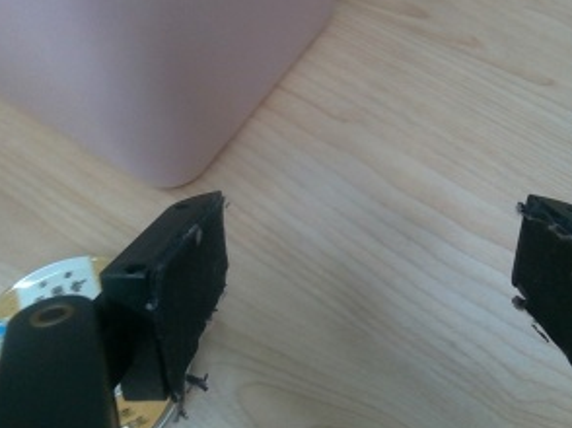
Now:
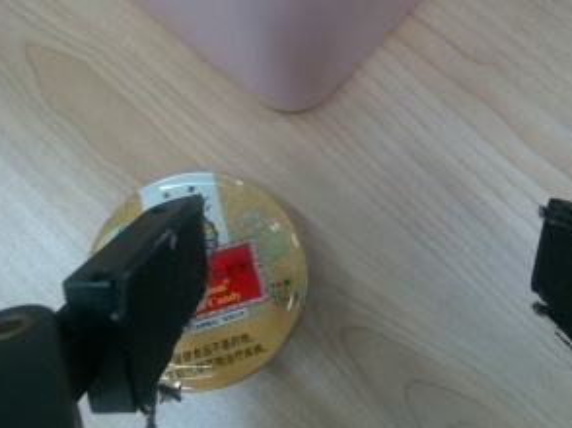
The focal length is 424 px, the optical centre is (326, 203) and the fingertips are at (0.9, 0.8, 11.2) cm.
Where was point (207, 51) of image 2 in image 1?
[86, 143]
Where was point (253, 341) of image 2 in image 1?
[134, 414]
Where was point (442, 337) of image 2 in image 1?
[335, 379]
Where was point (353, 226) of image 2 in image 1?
[239, 286]
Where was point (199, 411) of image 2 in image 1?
out of view
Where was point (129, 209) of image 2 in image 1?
[4, 303]
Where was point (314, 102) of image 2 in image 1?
[194, 175]
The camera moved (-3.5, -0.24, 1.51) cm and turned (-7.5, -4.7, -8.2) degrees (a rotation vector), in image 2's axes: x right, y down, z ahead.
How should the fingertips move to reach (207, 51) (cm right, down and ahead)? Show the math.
Match in image 1: (86, 143)
Lens distortion: small
Without the rotation = (86, 143) rotated by (7.5, 4.7, 8.2) degrees = (138, 58)
Shift in x = 138 - 207 = -69 px
Pixels from centre = 138 - 326 = -188 px
Depth = (focal length * move right - pixels from centre * move ahead) / shift = (424 * (-3.5) - (-188) * 1.51) / (-69) = (-1484 - (-283.88)) / (-69) = -1200.12 / (-69) = 17.4 cm
Right of the camera = (x - centre x) * depth / focal length = (207 - 326) * 17.4 / 424 = -4.9 cm
Down from the camera = (y - centre y) * depth / focal length = (51 - 203) * 17.4 / 424 = -6.2 cm
Offset = (right, down, depth) - fingertips = (-4.9, -6.2, 17.4) - (0.9, 0.8, 11.2) = (-5.8, -7.0, 6.2) cm
Would closing now pinch that exact spot? no
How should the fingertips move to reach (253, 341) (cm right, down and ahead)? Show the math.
Match in image 1: (134, 414)
Lens distortion: small
Without the rotation = (134, 414) rotated by (7.5, 4.7, 8.2) degrees = (161, 319)
Shift in x = 161 - 253 = -92 px
Pixels from centre = 161 - 326 = -165 px
Depth = (focal length * move right - pixels from centre * move ahead) / shift = (424 * (-3.5) - (-165) * 1.51) / (-92) = (-1484 - (-249.15)) / (-92) = -1234.85 / (-92) = 13.4 cm
Right of the camera = (x - centre x) * depth / focal length = (253 - 326) * 13.4 / 424 = -2.3 cm
Down from the camera = (y - centre y) * depth / focal length = (341 - 203) * 13.4 / 424 = 4.4 cm
Offset = (right, down, depth) - fingertips = (-2.3, 4.4, 13.4) - (0.9, 0.8, 11.2) = (-3.2, 3.6, 2.2) cm
Would closing now pinch that exact spot? no
